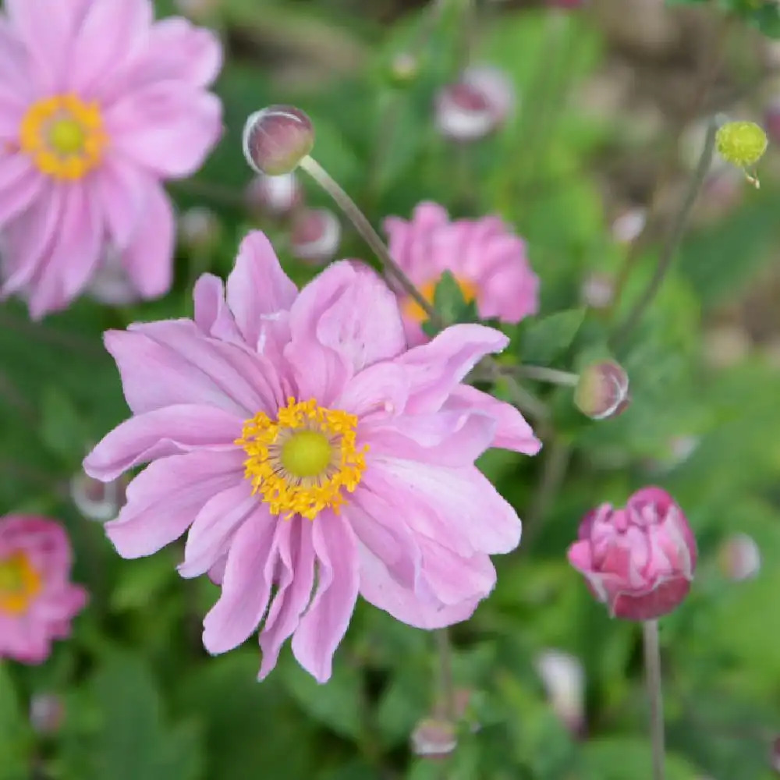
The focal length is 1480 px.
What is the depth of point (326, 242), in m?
0.296
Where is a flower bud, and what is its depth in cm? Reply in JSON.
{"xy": [636, 554], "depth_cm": 22.7}
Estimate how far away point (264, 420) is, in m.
0.235
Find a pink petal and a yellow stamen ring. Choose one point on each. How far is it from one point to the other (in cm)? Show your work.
Pink petal: pixel (328, 596), depth ≈ 23.0 cm
Yellow stamen ring: pixel (303, 459), depth ≈ 23.4 cm
Difference across the image ≈ 2.2 cm
Depth difference = 23.4 - 23.0 = 0.4 cm
Total distance = sqrt(difference across the image^2 + depth difference^2) = sqrt(2.2^2 + 0.4^2) = 2.2 cm
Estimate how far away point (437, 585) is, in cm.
22.7
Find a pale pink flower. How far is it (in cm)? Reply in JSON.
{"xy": [309, 457], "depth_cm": 23.5}
